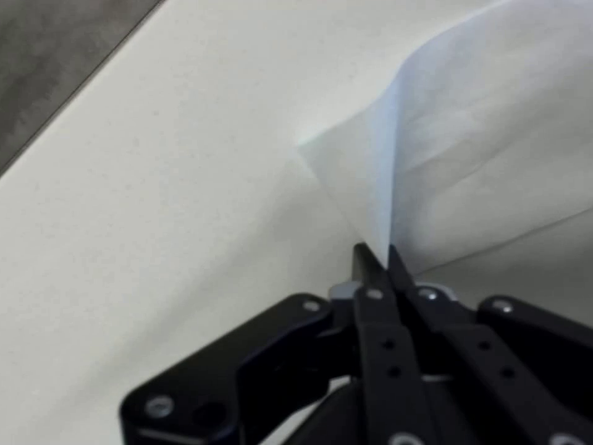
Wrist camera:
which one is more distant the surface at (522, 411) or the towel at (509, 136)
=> the towel at (509, 136)
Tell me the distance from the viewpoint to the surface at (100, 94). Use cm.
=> 15.3 cm
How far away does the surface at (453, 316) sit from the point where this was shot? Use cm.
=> 11.7 cm
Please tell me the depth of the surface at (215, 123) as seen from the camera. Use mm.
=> 156 mm
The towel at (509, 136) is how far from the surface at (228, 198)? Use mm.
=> 100 mm
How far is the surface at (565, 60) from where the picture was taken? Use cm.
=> 14.8 cm
